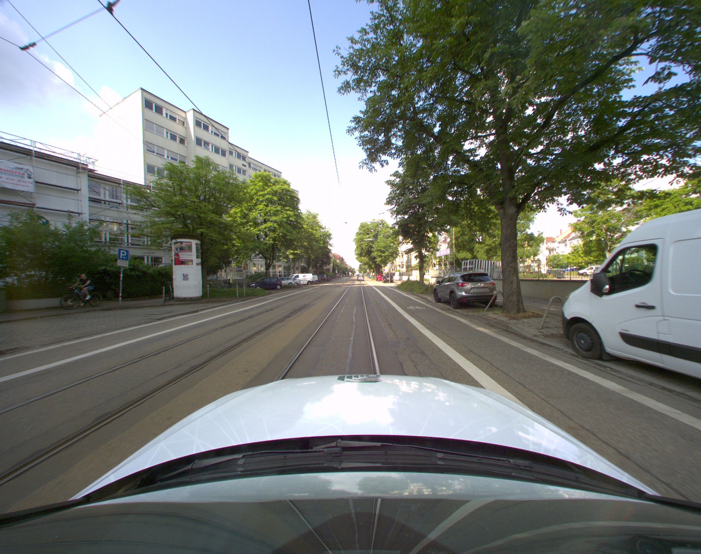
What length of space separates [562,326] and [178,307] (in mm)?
17040

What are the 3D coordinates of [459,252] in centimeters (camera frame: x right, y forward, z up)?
(1679, 4234, 366)

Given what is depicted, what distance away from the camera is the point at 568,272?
5394mm

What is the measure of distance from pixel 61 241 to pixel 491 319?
71.8ft

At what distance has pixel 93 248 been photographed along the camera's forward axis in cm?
1437

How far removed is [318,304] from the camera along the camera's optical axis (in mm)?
14514

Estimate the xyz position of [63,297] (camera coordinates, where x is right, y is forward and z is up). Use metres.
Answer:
(-15.82, 14.22, -1.18)

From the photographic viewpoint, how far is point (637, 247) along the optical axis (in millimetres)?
3959

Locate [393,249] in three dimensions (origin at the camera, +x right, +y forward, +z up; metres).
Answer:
(9.79, 66.93, 6.43)

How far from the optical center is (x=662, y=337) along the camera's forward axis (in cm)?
360

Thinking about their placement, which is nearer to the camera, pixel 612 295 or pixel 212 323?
pixel 612 295

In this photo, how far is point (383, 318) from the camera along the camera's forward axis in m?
9.37

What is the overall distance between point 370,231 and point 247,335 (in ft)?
209

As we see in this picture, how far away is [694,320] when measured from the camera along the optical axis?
325 centimetres

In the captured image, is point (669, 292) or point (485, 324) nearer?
point (669, 292)

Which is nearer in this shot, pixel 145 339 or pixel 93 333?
pixel 145 339

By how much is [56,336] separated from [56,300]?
9.65 m

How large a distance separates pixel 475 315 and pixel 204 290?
16679mm

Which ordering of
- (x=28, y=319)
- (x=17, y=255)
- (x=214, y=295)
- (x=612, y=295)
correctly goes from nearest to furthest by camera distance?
(x=612, y=295) → (x=28, y=319) → (x=17, y=255) → (x=214, y=295)

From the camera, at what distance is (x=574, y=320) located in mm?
5081

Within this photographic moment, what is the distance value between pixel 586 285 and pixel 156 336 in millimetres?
10307

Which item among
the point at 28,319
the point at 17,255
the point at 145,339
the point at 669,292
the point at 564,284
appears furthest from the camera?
the point at 17,255

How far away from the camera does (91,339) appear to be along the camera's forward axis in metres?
7.49
